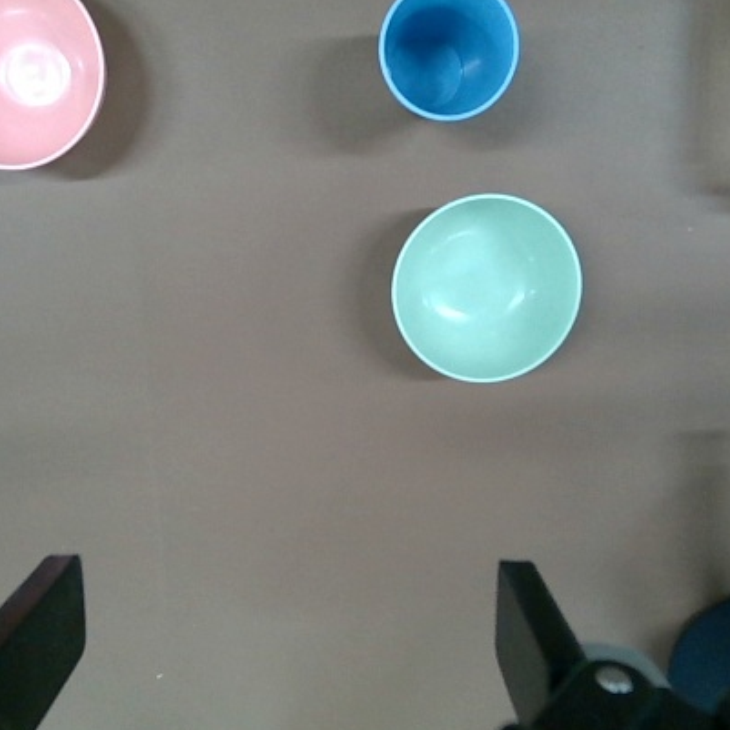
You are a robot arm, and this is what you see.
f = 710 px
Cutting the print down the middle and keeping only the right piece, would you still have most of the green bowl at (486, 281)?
yes
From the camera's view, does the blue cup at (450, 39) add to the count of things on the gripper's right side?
yes
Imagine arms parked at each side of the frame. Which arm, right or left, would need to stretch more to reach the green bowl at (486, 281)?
left
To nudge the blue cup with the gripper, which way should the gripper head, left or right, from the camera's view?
right
